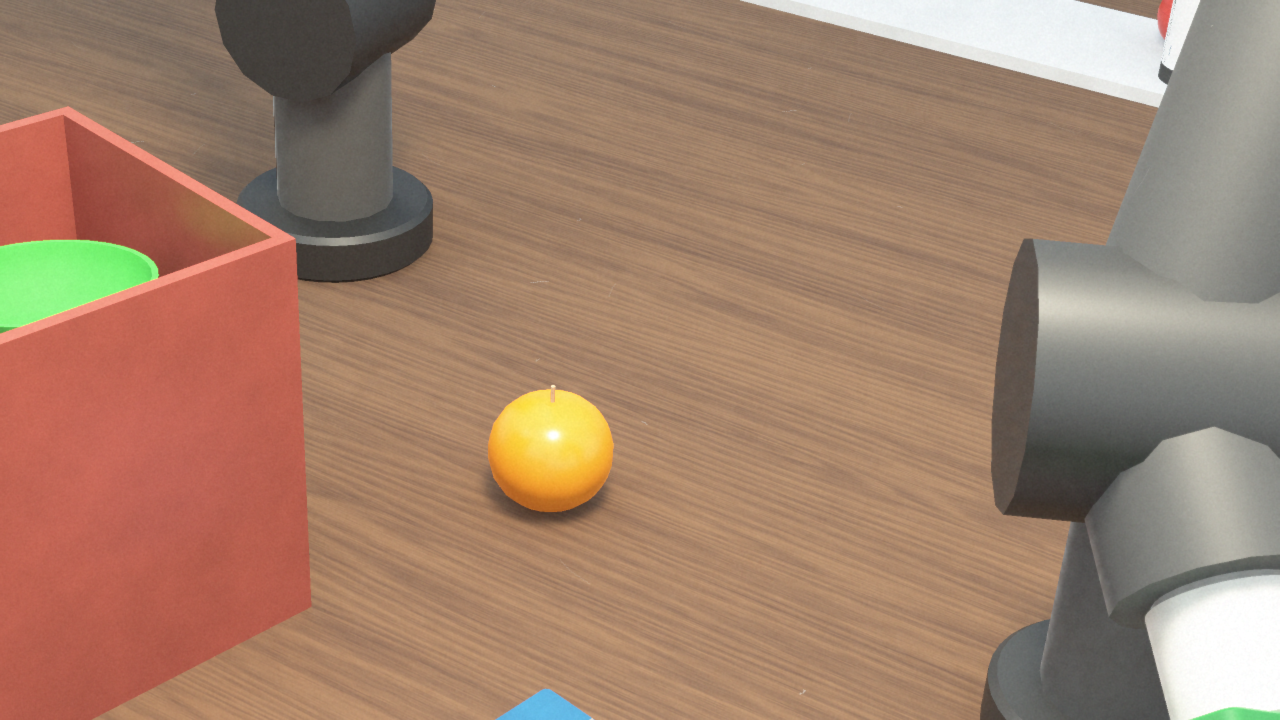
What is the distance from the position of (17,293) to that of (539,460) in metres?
0.291

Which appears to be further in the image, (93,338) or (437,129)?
(437,129)

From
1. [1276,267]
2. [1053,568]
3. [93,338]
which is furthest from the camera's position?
[1053,568]

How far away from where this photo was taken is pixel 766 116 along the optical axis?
1.605 m

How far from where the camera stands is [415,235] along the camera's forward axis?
1329 mm

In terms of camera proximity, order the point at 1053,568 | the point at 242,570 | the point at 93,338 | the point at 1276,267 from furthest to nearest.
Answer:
the point at 1053,568
the point at 242,570
the point at 93,338
the point at 1276,267

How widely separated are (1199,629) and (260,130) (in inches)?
43.53

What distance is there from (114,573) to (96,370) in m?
0.112

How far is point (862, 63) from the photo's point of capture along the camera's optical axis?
172.2 cm

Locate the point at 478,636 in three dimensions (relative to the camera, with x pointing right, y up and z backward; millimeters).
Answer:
(-85, -145, -991)

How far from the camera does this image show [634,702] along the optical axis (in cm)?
95.3

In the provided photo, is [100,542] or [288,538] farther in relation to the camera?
[288,538]

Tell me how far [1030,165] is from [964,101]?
0.134m

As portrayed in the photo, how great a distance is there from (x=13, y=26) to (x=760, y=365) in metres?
0.833

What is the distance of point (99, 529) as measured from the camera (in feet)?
2.874

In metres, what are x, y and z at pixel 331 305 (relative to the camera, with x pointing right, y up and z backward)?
(-0.210, 0.037, -1.285)

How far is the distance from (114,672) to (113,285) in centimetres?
19.3

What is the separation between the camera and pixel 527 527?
107.7 centimetres

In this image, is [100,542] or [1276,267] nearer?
[1276,267]

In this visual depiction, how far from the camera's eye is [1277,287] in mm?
581

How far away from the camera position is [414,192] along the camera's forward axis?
1.362 m

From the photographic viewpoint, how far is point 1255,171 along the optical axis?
578 mm

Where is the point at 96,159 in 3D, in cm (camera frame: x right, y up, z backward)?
(-28.5, 10.5, -99.0)
